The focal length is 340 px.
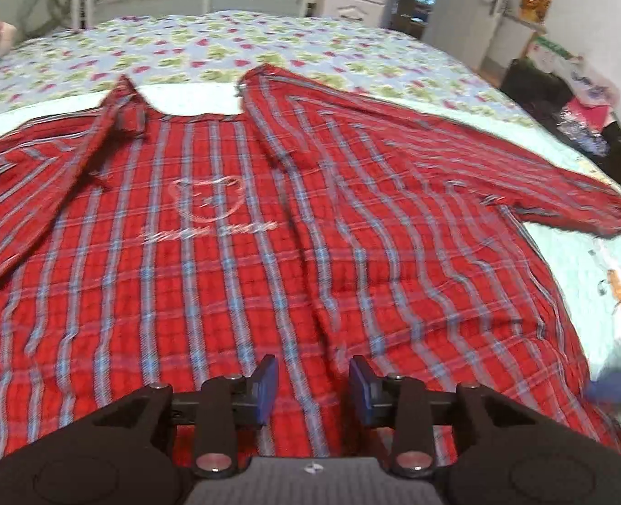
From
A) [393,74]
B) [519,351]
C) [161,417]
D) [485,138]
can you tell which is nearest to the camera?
[161,417]

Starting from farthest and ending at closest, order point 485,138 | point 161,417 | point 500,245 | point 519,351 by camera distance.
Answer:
point 485,138 → point 500,245 → point 519,351 → point 161,417

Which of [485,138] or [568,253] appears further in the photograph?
[485,138]

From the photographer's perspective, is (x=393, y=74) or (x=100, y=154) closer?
(x=100, y=154)

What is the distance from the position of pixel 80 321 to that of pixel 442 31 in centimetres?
281.7

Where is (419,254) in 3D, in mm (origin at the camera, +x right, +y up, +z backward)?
(73, -1, -222)

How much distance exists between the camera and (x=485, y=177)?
32.3 cm

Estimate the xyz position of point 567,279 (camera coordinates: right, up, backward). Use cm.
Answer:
(24.0, -1.9, -25.3)

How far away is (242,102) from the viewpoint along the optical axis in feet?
1.134

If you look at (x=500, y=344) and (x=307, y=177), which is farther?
(x=307, y=177)

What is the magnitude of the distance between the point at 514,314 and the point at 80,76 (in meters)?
0.650

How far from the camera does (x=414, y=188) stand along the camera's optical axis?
0.925 feet

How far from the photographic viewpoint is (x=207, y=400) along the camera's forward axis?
84 millimetres

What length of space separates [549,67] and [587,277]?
169.2 cm

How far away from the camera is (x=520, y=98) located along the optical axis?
117.7cm

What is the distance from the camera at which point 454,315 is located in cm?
18.8

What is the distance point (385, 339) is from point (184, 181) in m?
0.182

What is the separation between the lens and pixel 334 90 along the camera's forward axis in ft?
1.270

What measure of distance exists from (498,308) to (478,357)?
0.044m

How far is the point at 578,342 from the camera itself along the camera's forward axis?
0.191 meters

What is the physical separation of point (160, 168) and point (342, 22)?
3.272 feet

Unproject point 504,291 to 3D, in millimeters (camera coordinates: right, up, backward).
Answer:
(136, -24, -211)

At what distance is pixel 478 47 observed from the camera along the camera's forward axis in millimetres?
1733
